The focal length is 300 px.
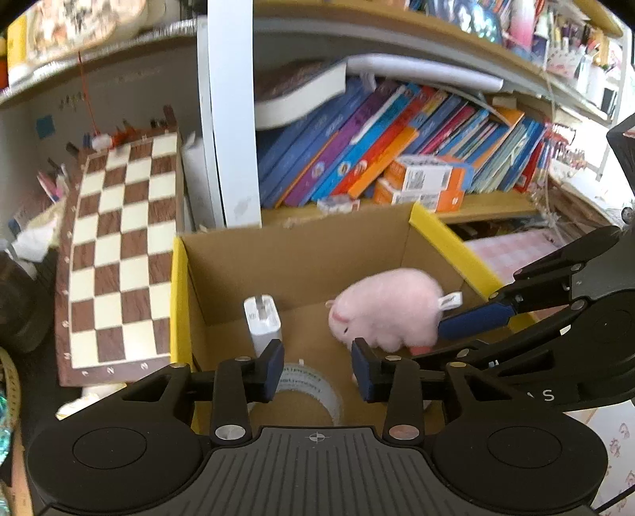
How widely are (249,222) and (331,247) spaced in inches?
3.90

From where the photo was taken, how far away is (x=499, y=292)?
16.2 centimetres

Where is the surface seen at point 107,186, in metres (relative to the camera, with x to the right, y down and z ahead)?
(-0.237, -0.098, 0.260)

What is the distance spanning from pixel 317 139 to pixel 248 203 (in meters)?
0.148

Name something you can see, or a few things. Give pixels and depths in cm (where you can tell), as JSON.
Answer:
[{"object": "tape roll", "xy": [317, 387]}, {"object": "white charger", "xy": [262, 322], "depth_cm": 25.0}, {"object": "pink plush pig", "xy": [391, 309], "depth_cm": 24.5}, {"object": "cardboard box", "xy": [181, 301], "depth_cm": 18.6}]

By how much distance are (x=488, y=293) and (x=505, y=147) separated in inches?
17.75

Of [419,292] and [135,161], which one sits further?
[135,161]

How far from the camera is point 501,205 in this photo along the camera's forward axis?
50.8 centimetres

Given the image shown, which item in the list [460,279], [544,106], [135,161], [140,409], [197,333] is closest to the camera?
[140,409]

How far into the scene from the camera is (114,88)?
0.365m

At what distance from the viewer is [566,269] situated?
121mm

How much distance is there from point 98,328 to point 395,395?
0.857 feet

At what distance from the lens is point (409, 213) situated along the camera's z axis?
0.982 feet

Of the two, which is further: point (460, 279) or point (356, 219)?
point (356, 219)

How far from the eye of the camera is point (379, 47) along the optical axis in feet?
1.469

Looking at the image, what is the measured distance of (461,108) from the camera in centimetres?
39.3

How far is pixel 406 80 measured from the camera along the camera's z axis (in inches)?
13.79

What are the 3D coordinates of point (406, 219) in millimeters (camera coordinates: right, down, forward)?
(94, -58, 303)
